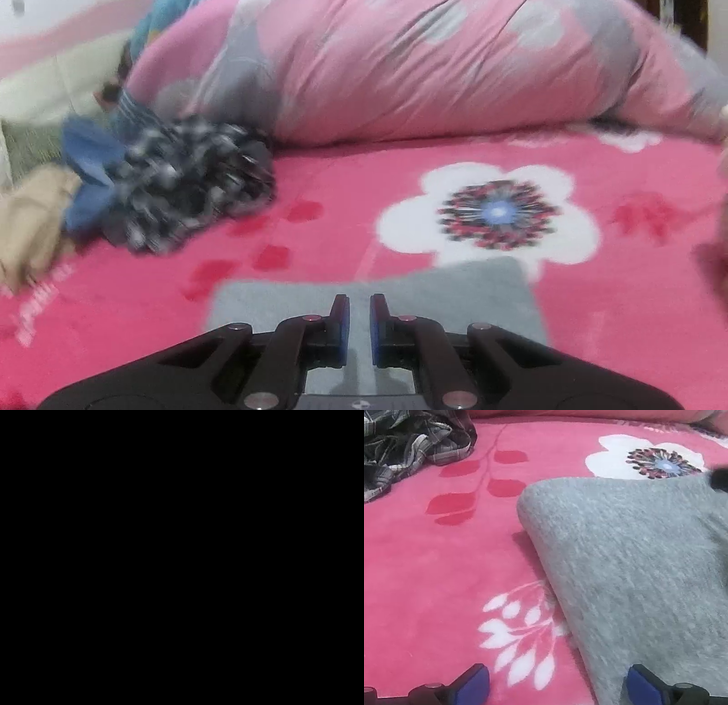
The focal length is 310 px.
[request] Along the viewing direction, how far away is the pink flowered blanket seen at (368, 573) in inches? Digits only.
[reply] 8.5
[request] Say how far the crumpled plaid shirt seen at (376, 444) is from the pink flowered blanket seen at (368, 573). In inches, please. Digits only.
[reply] 8.3
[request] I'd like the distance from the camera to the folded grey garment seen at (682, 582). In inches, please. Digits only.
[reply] 7.2
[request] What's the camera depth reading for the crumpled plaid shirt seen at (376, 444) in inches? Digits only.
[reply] 13.2
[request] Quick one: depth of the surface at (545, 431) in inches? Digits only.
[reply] 19.2
